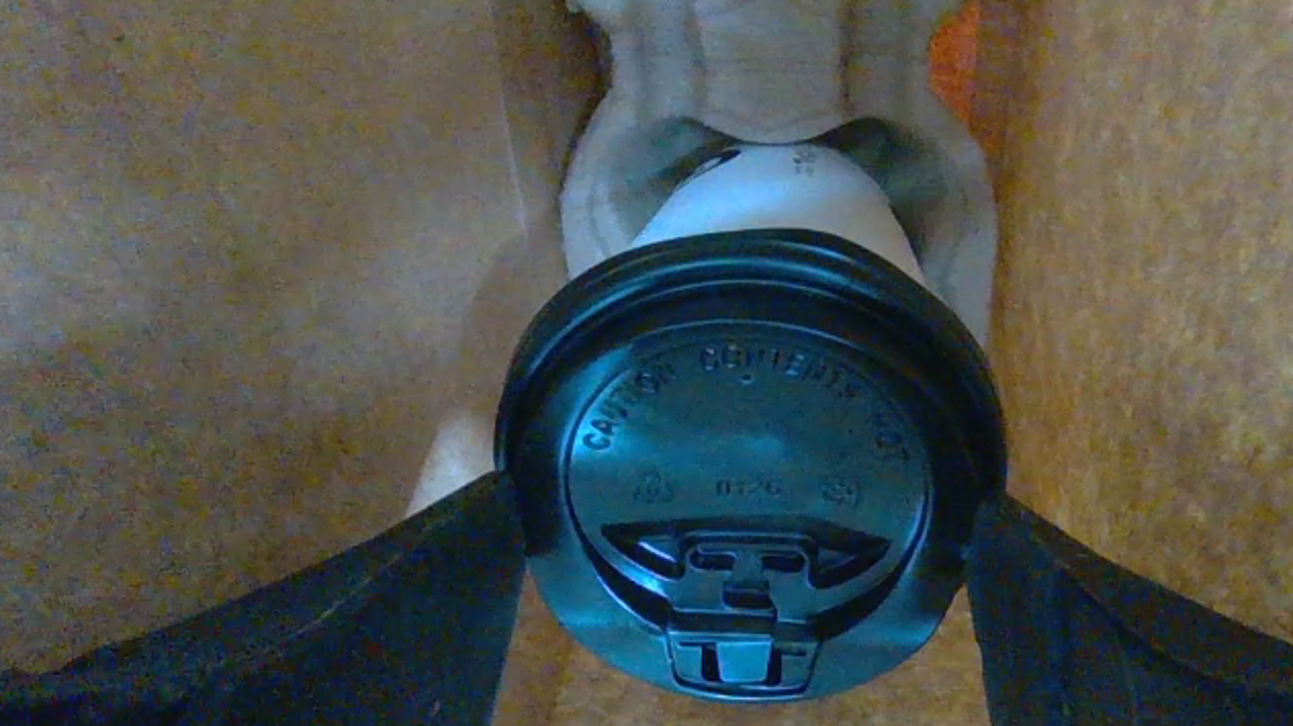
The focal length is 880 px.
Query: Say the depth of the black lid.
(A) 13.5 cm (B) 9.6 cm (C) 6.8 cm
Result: (A) 13.5 cm
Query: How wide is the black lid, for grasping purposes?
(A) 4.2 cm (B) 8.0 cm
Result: (B) 8.0 cm
